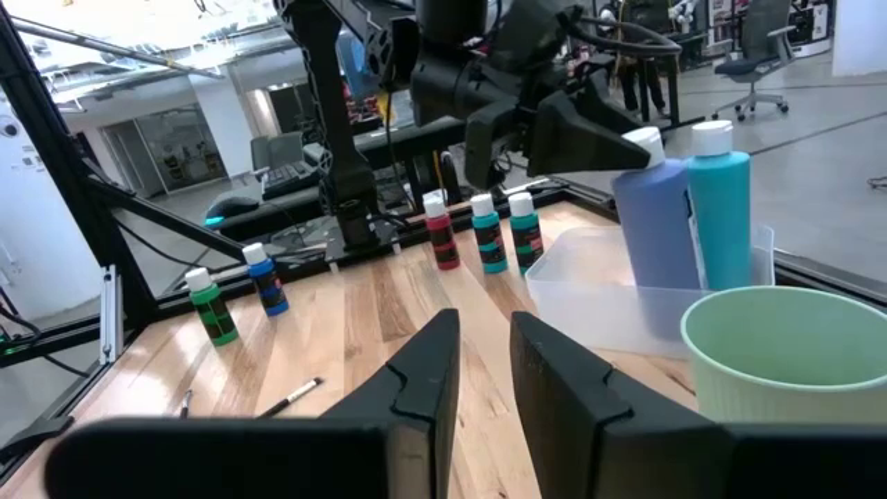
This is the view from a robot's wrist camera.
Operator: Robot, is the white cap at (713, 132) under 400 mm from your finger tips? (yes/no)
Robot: yes
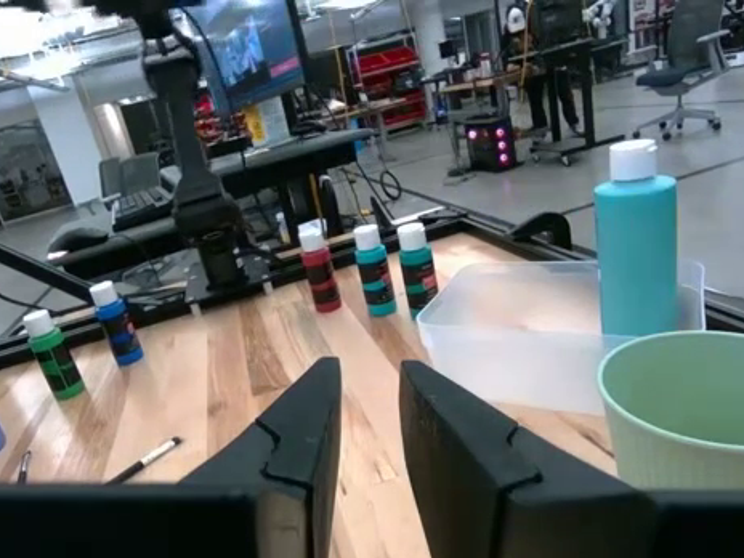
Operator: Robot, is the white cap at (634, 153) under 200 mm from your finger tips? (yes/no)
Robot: no
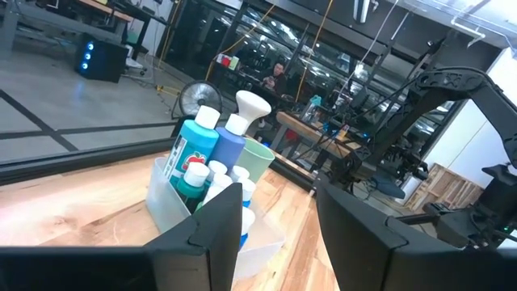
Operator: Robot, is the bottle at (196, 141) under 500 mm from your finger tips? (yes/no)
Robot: yes
